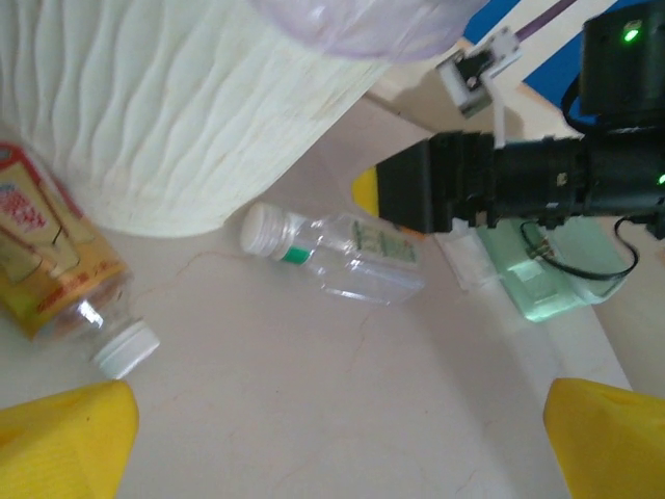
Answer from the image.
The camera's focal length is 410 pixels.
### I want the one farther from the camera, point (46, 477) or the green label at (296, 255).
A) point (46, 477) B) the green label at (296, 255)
B

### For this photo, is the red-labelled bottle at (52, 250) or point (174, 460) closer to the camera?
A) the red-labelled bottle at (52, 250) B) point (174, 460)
A

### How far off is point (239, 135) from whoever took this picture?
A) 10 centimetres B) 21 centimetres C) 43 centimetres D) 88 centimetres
B

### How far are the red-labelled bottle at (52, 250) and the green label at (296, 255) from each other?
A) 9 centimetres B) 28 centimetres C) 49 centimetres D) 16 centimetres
D

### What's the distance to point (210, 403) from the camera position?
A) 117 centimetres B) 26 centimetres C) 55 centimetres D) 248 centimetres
B

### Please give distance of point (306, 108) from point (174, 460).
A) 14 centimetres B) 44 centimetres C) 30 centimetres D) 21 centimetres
D

